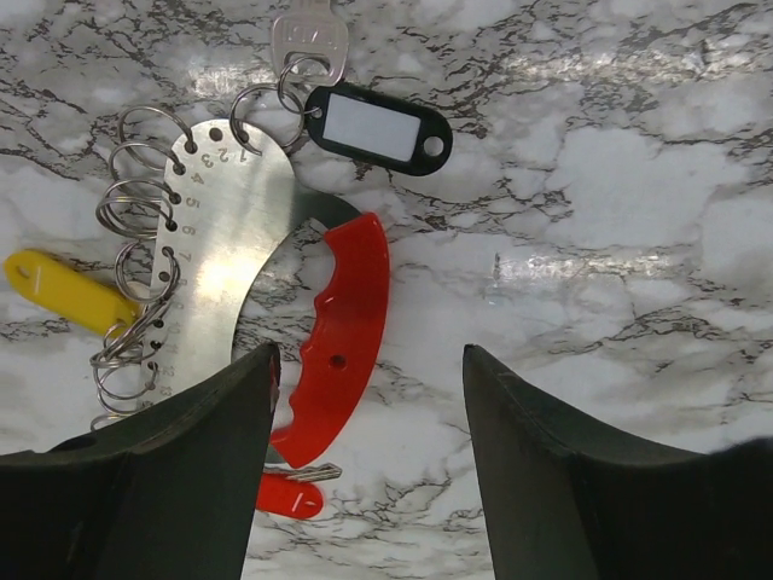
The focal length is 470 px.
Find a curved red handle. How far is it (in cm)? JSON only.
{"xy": [339, 353], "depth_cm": 18.4}
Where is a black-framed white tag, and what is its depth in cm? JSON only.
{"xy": [366, 126], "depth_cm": 15.1}
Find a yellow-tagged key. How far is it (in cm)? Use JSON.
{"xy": [44, 280], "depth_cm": 17.3}
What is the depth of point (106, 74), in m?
0.149
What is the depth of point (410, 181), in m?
0.162
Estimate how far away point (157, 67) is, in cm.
14.8
